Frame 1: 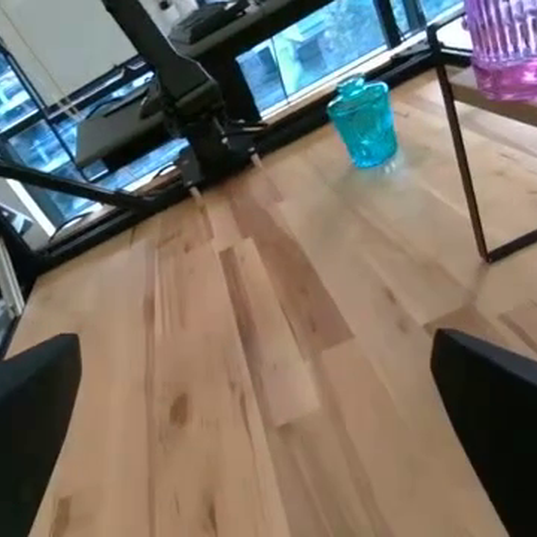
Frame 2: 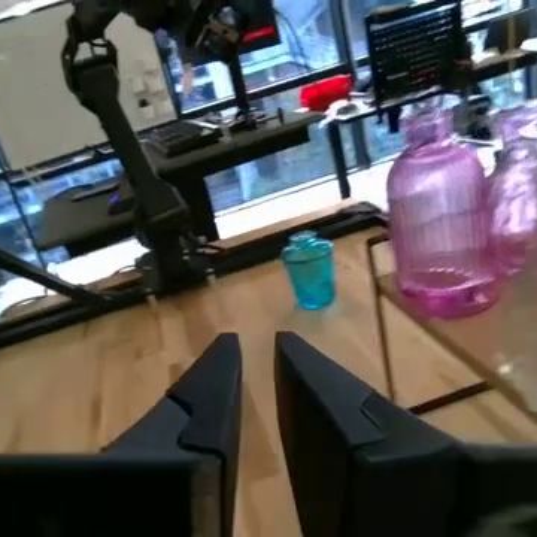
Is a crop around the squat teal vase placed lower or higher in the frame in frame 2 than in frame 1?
Lower.
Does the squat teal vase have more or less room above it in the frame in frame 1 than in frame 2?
Less.
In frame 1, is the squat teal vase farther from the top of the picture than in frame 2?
No.
